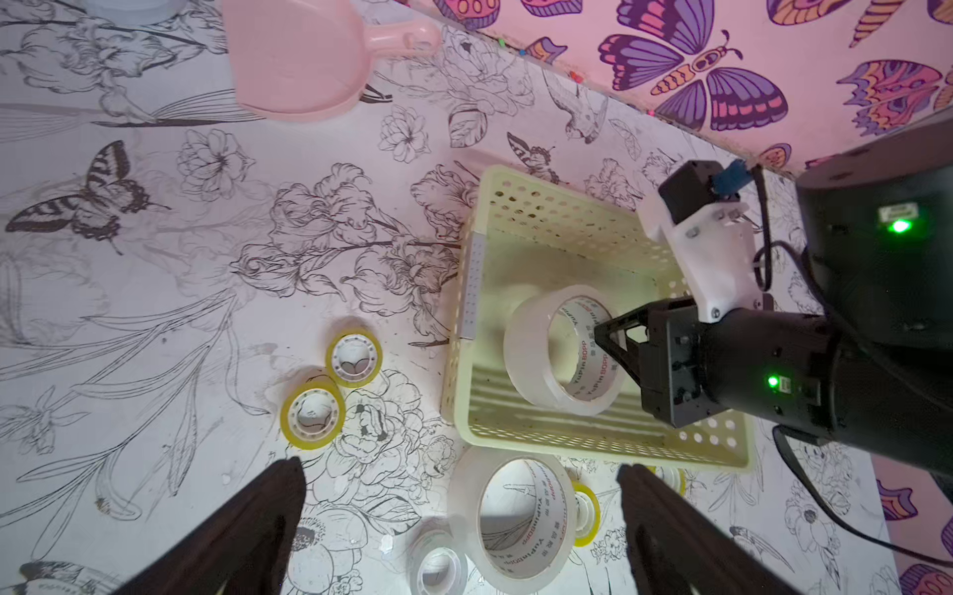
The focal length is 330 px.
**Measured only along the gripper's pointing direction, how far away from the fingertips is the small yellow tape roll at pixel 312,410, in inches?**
5.5 inches

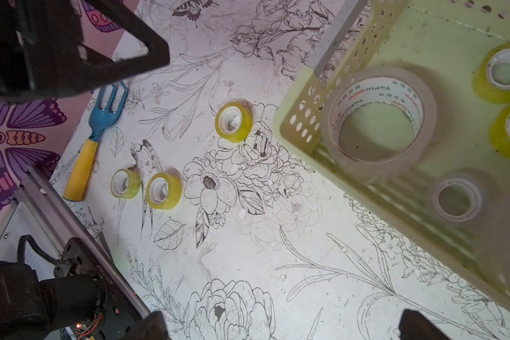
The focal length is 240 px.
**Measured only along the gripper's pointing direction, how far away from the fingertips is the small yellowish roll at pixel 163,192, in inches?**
9.9 inches

